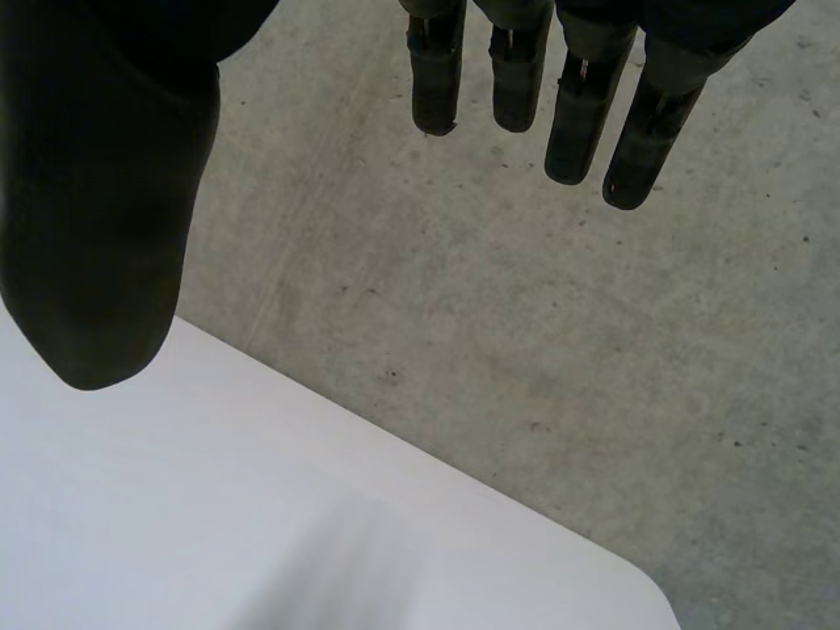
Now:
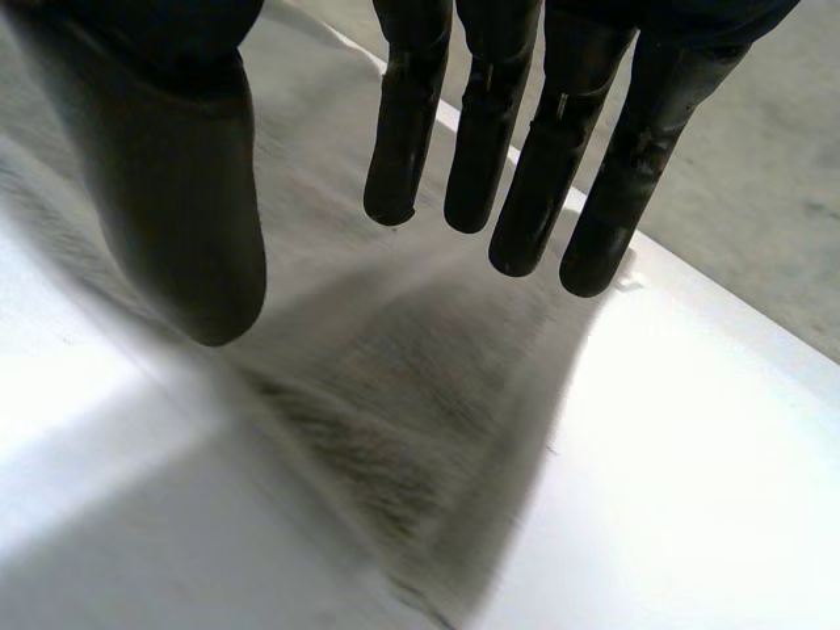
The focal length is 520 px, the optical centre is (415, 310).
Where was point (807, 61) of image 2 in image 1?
[506, 330]
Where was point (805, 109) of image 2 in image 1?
[512, 360]
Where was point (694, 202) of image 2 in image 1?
[458, 426]
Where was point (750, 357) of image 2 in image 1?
[507, 564]
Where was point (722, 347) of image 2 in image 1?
[486, 564]
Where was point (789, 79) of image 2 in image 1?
[498, 341]
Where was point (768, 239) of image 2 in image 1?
[511, 448]
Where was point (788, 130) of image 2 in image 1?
[506, 374]
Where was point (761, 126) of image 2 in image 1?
[489, 372]
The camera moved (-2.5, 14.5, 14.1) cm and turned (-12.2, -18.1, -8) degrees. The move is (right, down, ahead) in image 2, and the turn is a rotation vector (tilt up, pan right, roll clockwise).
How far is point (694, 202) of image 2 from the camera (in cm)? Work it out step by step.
Same point in image 1: (458, 426)
Lens distortion: small
Corrected for the turn = (458, 426) rotated by (12.2, 18.1, 8) degrees = (620, 334)
Disparity in y = 334 - 202 = 132 px
Pixels from centre = 334 - 310 = 24 px
Depth = (focal length × move down - pixels from centre × move ahead) / disparity = (520 × 14.5 - 24 × 14.1) / 132 = (7540 - 338.4) / 132 = 7201.6 / 132 = 54.6 cm
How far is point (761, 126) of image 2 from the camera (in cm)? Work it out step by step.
Same point in image 1: (489, 372)
Lens distortion: small
Corrected for the turn = (489, 372) rotated by (12.2, 18.1, 8) degrees = (667, 284)
Disparity in y = 284 - 126 = 158 px
Pixels from centre = 284 - 310 = -26 px
Depth = (focal length × move down - pixels from centre × move ahead) / disparity = (520 × 14.5 - (-26) × 14.1) / 158 = (7540 - (-366.6)) / 158 = 7906.6 / 158 = 50.0 cm
